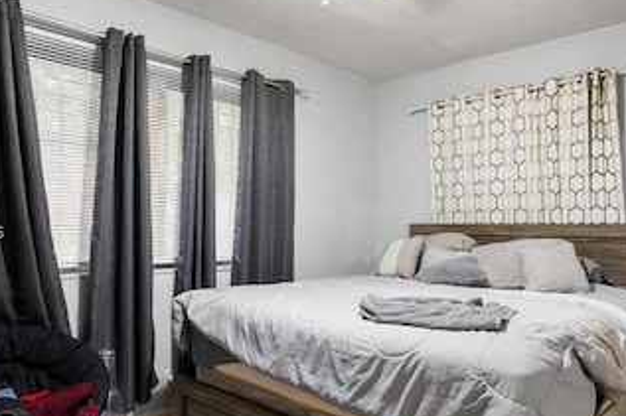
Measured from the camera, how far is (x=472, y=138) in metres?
3.64

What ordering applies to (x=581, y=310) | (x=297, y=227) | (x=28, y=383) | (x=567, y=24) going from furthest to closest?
(x=297, y=227) > (x=567, y=24) > (x=28, y=383) > (x=581, y=310)

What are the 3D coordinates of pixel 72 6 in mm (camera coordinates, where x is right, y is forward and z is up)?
(-1207, 2867, 1030)

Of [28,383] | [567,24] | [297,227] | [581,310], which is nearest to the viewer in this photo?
[581,310]

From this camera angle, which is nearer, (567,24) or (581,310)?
(581,310)

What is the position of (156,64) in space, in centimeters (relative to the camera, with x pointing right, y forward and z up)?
(-88, 317, 84)

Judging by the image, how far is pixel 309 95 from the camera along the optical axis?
3942 mm

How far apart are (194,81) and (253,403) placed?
75.7 inches

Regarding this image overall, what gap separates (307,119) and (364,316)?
2303 millimetres

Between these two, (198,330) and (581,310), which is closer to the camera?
(581,310)

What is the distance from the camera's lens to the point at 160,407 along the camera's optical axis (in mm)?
3065

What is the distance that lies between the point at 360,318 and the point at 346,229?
2.26 m

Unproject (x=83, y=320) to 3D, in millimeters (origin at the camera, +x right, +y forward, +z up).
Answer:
(-1184, 2841, -609)

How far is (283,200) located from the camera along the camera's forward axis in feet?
11.8

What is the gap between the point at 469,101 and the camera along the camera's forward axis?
12.1 ft

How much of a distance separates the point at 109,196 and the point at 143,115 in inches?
18.7

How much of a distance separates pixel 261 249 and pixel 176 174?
706mm

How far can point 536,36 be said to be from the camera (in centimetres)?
326

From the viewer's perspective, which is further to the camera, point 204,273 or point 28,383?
point 204,273

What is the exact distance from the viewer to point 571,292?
2.53 metres

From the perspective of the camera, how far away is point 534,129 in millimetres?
3274

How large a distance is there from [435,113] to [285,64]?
119 centimetres

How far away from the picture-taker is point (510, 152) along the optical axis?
3399 millimetres
